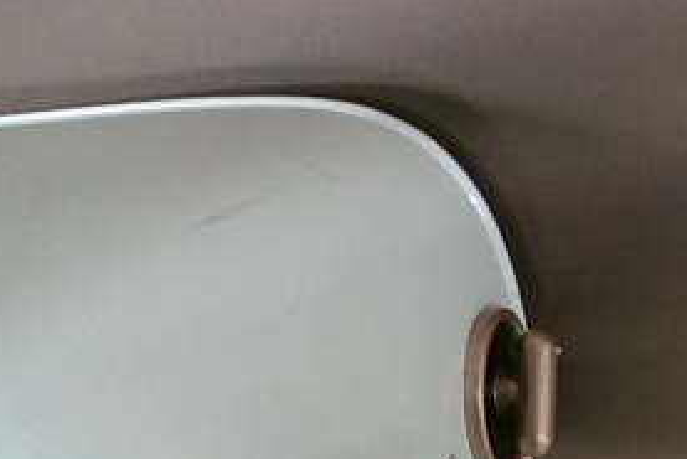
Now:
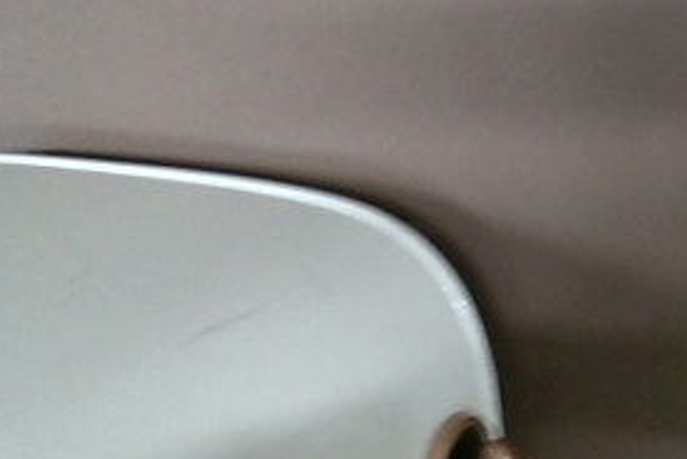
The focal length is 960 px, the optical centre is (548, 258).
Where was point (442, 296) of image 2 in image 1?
[447, 179]
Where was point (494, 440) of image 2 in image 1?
[529, 333]
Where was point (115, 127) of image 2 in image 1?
[28, 80]
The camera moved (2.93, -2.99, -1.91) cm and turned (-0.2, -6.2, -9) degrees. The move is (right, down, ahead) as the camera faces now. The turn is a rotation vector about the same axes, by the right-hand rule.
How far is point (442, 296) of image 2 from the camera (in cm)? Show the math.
Same point in image 1: (447, 179)
Lens distortion: small
Without the rotation = (447, 179) rotated by (0.2, 6.2, 9) degrees = (565, 169)
Parallax in y = 169 - 296 = -127 px
Pixels from centre = 169 - 258 = -89 px
Depth = (focal length × move down - pixels from centre × move ahead) / parallax = (960 × (-2.99) - (-89) × (-1.91)) / (-127) = (-2870.4 - 169.99) / (-127) = -3040.39 / (-127) = 23.9 cm
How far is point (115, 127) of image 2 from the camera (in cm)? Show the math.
Same point in image 1: (28, 80)
Lens distortion: small
Without the rotation = (28, 80) rotated by (0.2, 6.2, 9) degrees = (187, 18)
Parallax in y = 18 - 127 = -109 px
Pixels from centre = 18 - 258 = -240 px
Depth = (focal length × move down - pixels from centre × move ahead) / parallax = (960 × (-2.99) - (-240) × (-1.91)) / (-109) = (-2870.4 - 458.4) / (-109) = -3328.8 / (-109) = 30.5 cm
